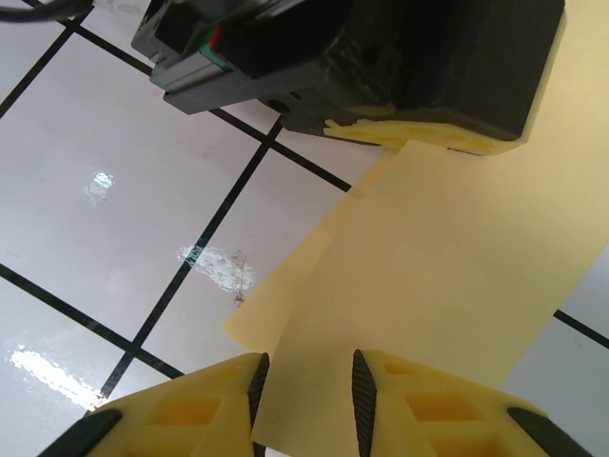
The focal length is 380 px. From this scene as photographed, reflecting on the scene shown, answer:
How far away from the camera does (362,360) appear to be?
0.09 metres

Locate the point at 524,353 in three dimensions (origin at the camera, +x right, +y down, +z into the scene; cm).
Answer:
(9.4, 5.1, 15.8)

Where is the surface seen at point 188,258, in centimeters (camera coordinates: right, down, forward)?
(-4.6, 1.0, 15.1)

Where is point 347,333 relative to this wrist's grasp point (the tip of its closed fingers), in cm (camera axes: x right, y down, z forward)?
(1.5, 0.6, 5.8)

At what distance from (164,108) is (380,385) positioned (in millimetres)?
143

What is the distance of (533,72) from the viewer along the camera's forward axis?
0.08 meters

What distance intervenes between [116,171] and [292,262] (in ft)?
0.27

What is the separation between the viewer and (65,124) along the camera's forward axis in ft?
0.51

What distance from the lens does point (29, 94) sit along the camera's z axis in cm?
15.6

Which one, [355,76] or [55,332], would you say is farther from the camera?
[55,332]

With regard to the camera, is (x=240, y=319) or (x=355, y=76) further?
(x=240, y=319)

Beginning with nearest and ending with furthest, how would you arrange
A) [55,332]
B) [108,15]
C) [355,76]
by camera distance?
[355,76], [55,332], [108,15]

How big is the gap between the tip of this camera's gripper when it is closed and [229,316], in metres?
0.06

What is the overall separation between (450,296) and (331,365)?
58 mm

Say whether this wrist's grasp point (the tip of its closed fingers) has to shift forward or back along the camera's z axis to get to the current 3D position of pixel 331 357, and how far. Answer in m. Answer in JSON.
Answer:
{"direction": "forward", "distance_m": 0.056}

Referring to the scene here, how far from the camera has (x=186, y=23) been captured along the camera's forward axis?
75mm

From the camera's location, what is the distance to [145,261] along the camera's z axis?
0.490 ft

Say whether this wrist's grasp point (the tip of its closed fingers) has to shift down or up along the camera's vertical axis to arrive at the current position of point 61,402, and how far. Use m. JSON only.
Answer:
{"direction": "down", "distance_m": 0.028}

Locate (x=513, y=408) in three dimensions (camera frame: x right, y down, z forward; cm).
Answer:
(3.5, 2.9, 6.2)

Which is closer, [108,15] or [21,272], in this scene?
[21,272]

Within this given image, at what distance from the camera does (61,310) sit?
0.470 feet

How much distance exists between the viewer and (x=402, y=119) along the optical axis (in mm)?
77

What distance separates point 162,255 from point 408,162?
111 mm

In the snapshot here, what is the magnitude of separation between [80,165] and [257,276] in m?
0.09

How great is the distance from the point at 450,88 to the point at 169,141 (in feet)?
0.41

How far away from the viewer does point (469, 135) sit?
0.09 m

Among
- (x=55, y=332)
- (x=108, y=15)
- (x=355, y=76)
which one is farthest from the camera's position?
(x=108, y=15)
